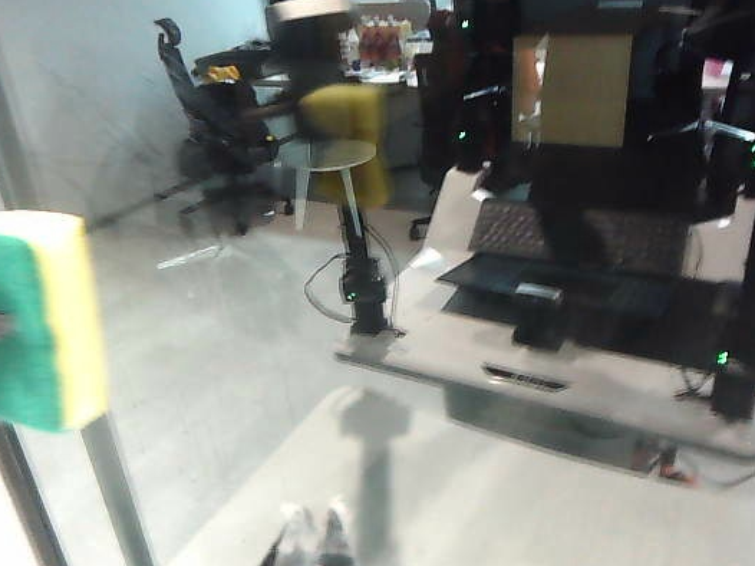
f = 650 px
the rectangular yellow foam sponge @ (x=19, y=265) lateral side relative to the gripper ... left
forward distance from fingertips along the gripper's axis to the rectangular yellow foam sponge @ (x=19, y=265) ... 186 millimetres
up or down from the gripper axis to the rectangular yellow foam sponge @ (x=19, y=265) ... down
